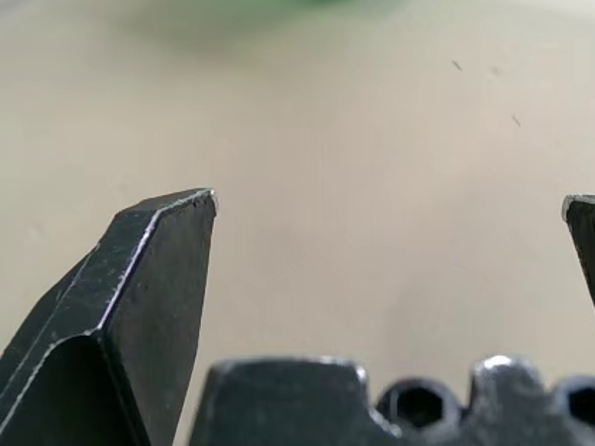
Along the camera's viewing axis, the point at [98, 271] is 6.9 centimeters out.
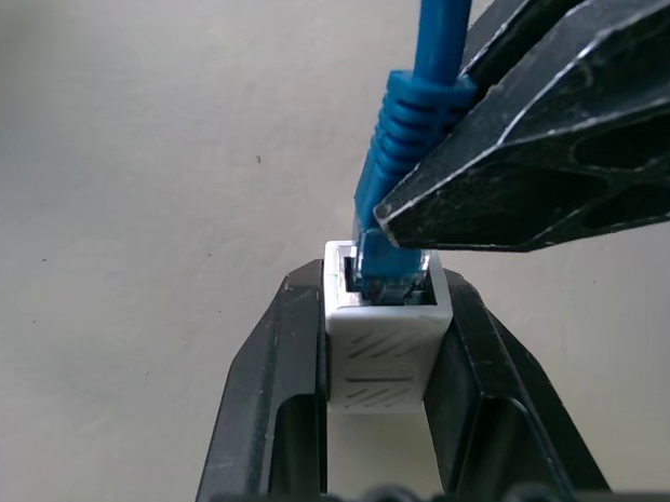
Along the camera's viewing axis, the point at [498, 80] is 6.5 centimeters out.
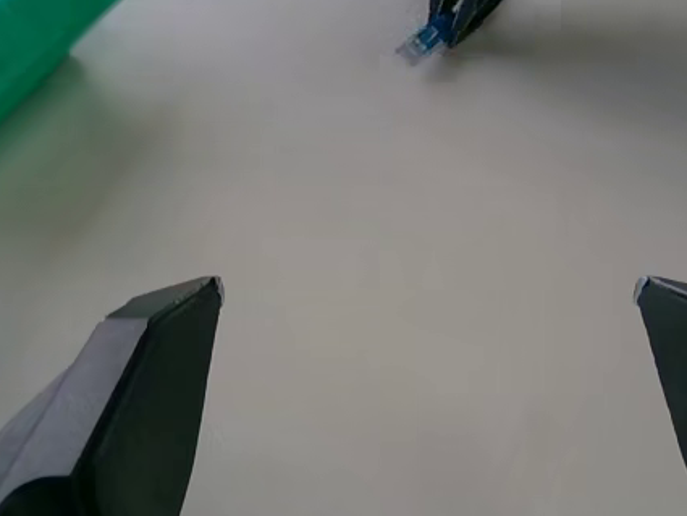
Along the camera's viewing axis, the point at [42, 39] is 24.2 centimeters out.
